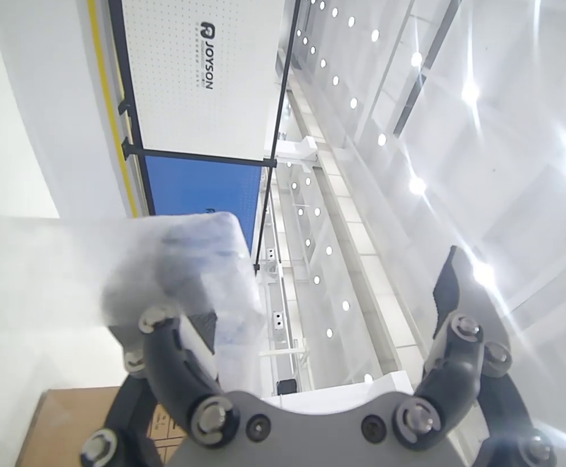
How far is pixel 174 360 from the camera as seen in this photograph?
76 millimetres

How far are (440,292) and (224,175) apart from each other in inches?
100.12

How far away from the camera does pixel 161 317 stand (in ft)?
0.284

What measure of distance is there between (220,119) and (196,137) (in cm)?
25.9

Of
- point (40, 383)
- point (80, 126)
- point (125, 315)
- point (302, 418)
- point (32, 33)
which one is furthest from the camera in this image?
point (80, 126)

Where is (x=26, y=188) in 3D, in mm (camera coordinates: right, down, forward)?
(-221, -39, 249)

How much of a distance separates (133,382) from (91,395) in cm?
26.0

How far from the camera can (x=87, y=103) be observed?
164.8 centimetres

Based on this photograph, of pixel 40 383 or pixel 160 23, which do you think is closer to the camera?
pixel 40 383

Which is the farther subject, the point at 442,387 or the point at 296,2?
the point at 296,2

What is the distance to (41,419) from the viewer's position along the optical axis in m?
0.248

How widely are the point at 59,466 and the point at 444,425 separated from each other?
0.942 ft

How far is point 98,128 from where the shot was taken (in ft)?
5.931

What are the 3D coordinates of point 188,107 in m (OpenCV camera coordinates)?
(-0.712, -0.949, 2.134)

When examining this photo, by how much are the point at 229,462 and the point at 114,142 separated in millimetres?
2436

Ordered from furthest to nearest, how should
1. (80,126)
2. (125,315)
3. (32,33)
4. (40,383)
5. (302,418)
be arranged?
(80,126) → (32,33) → (40,383) → (125,315) → (302,418)

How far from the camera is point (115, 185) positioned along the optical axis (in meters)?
2.128

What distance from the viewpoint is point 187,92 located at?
80.87 inches

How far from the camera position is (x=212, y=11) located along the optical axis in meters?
1.718

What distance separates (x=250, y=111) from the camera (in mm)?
2185

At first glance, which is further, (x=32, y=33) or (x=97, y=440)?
(x=32, y=33)

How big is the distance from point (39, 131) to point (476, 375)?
1.715m

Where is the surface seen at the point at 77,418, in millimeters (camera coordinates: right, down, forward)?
(-182, 163, 248)
